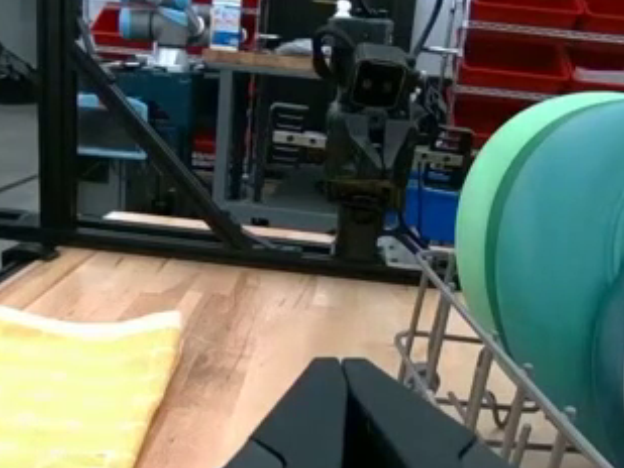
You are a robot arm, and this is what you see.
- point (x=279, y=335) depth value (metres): 0.595
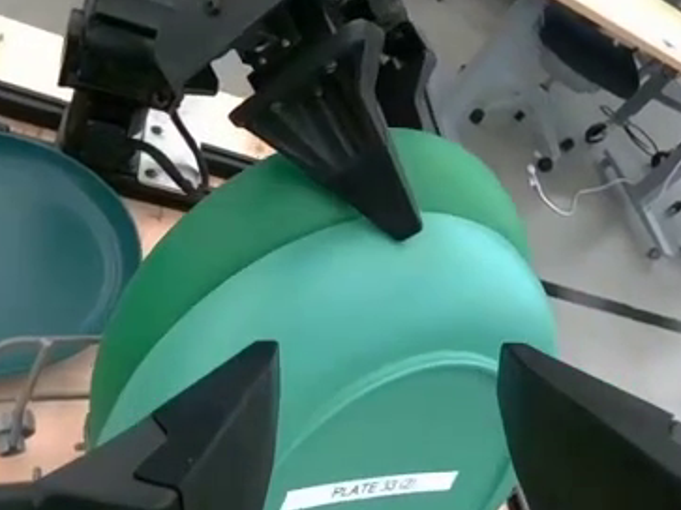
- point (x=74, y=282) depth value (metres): 0.414
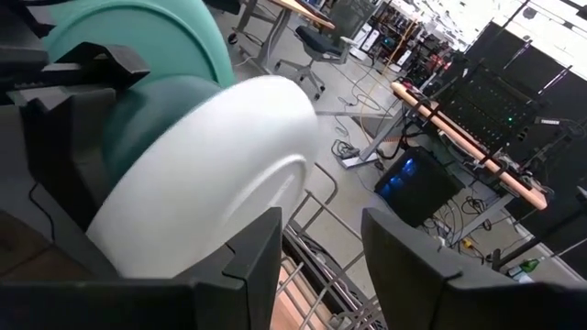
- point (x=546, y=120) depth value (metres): 2.006
